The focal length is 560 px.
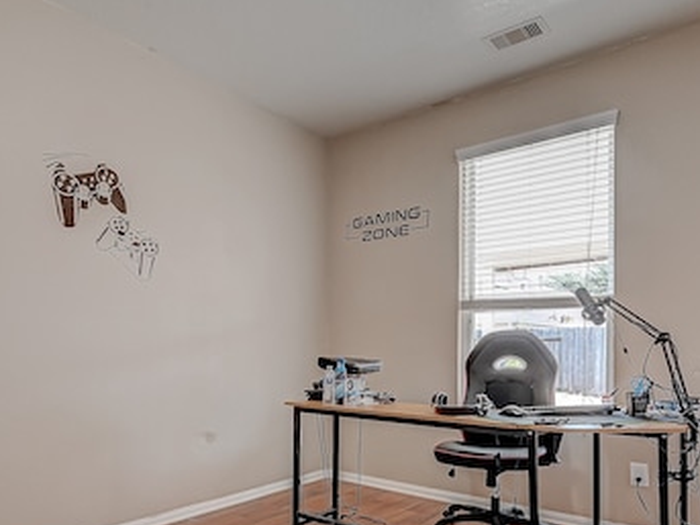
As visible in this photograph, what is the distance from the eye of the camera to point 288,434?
4.16 metres

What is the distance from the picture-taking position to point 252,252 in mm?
3958

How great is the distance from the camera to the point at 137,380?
3009 millimetres

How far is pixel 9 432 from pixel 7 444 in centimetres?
6

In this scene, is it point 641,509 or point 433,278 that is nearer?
point 641,509

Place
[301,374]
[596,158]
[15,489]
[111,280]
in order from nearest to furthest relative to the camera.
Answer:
[15,489]
[111,280]
[596,158]
[301,374]

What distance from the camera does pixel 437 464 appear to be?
3.96m

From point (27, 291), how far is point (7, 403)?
1.80ft

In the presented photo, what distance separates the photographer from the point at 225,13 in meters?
2.97

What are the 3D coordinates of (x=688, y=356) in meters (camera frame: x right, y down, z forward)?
(1.69, 0.51, 3.29)

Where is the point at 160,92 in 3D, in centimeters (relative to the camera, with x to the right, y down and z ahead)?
(-116, -102, 332)

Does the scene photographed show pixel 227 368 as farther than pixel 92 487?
Yes

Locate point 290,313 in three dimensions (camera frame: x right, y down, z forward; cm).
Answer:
(-48, 40, 428)

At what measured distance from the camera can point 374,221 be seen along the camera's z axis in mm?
4449

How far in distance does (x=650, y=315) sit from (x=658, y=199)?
24.7 inches

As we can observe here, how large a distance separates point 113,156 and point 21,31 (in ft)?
2.43

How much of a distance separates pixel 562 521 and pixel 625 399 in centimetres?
81

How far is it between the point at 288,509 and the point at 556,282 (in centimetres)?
217

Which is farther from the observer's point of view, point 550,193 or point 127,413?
point 550,193

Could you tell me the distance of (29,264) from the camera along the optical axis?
2.53 meters

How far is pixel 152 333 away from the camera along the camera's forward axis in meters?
3.13

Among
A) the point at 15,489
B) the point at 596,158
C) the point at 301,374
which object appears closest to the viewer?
the point at 15,489

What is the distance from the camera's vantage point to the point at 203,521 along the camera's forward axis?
10.3ft
